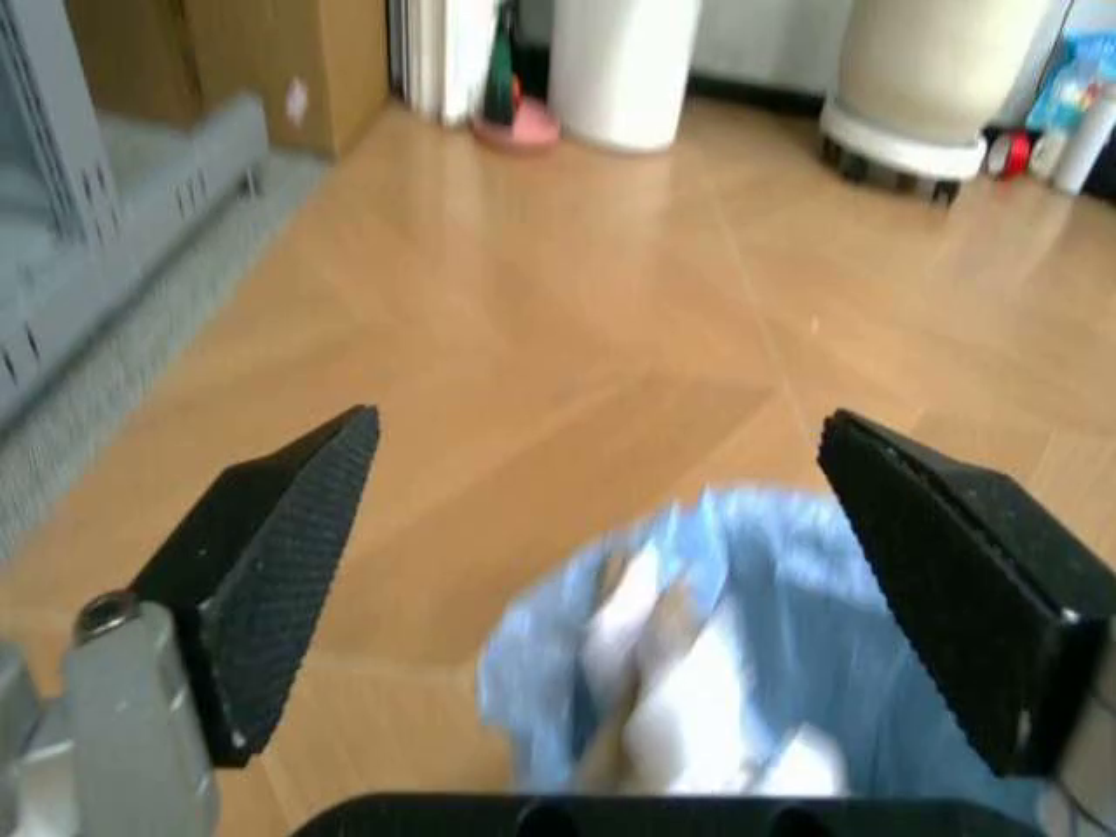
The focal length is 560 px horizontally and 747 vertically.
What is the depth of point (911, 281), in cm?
109.9
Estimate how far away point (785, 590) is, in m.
0.268
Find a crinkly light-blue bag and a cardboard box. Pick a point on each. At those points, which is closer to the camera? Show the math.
Crinkly light-blue bag: pixel (834, 663), depth: about 27.9 cm
Cardboard box: pixel (311, 56), depth: about 103.3 cm
Compare the depths: 27.9 < 103.3
Closer: crinkly light-blue bag
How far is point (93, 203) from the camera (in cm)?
61.8
